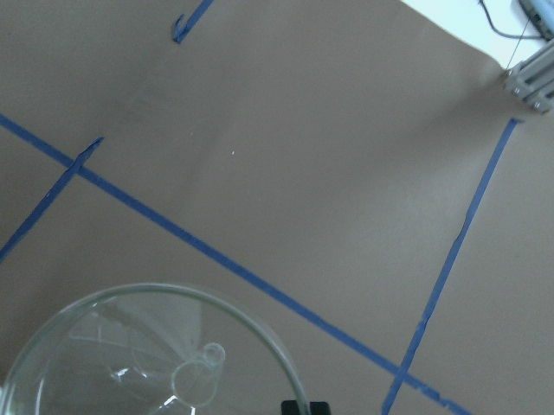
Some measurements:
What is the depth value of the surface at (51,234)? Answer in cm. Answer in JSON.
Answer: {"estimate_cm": 38.3}
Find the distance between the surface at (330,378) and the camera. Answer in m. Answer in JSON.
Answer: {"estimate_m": 0.400}
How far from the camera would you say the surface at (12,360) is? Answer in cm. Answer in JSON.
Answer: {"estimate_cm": 35.5}
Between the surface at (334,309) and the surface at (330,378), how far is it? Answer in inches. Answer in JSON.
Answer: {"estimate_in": 2.6}
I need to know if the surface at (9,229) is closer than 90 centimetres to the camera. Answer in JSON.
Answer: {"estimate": true}
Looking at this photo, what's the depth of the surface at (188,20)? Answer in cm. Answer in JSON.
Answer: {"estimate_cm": 45.8}
